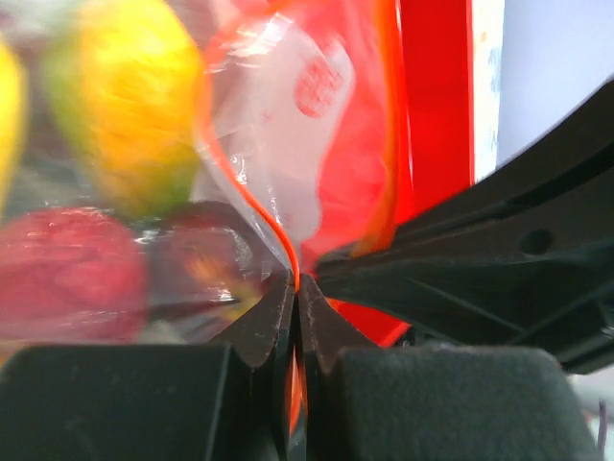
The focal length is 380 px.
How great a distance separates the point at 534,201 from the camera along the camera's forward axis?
0.406ft

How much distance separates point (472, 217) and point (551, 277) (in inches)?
1.34

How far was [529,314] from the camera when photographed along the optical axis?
0.136 meters

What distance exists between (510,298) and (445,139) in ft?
1.123

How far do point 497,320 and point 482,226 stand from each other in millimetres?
39

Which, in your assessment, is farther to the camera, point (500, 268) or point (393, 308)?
point (393, 308)

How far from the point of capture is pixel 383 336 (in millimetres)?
375

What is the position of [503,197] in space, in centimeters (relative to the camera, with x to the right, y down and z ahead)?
(6.9, -1.2, 12.7)

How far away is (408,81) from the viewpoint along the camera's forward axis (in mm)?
442

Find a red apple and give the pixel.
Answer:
[67,279]

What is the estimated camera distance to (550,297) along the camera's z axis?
0.421ft

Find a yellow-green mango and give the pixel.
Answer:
(135, 96)

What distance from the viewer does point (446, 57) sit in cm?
40.5

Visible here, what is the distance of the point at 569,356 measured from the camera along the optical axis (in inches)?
5.20

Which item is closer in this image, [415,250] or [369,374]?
[369,374]

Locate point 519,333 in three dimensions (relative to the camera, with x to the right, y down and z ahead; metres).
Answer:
(0.082, 0.037, 0.139)

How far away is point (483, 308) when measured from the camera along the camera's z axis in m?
0.139

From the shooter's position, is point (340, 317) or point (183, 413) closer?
point (183, 413)

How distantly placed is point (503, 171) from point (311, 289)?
8.1 cm

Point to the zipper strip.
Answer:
(294, 260)
